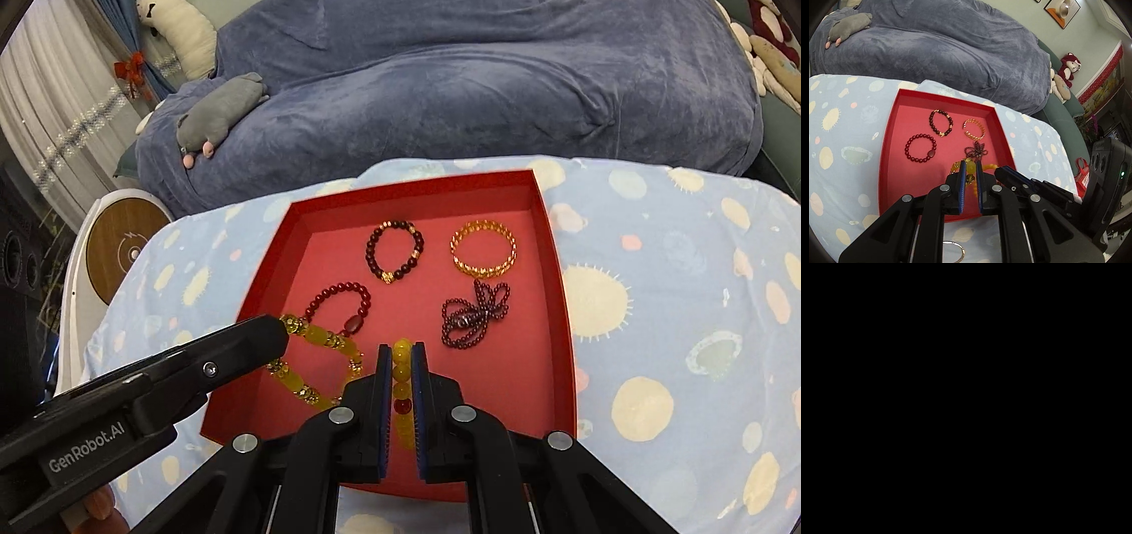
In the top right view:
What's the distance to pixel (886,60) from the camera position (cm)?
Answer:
50.2 cm
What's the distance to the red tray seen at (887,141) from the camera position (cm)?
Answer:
16.8 cm
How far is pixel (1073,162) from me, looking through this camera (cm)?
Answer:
69.2 cm
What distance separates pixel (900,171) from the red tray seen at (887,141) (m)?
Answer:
0.055 m
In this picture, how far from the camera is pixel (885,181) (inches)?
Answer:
5.9 in
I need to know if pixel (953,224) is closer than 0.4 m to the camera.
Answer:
yes
